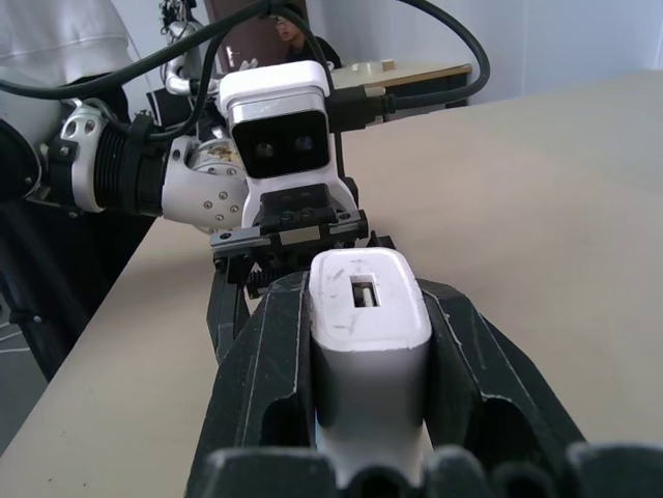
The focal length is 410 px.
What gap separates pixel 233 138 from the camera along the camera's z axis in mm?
183

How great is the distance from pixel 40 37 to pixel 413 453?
0.998 metres

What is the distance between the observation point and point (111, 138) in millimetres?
259

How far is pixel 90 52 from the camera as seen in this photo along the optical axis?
804mm

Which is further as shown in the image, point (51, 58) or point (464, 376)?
point (51, 58)

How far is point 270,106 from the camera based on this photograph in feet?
0.579

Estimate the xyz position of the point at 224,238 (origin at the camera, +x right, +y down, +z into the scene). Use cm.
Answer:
(-5.1, -0.5, 20.3)

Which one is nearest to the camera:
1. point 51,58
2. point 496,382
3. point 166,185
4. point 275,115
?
point 496,382

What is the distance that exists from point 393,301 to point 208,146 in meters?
0.231

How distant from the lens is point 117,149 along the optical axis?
0.259 metres

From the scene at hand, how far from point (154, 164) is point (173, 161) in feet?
0.040

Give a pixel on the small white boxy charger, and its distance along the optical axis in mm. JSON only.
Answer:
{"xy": [366, 322], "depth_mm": 75}

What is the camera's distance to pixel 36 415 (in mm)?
208

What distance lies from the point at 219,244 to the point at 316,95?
0.082 metres

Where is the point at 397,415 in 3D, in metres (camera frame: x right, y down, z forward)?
(0.013, 0.031, 0.077)

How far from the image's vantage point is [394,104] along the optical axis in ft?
0.651

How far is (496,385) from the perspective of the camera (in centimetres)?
6.1

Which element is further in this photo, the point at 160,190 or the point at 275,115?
the point at 160,190
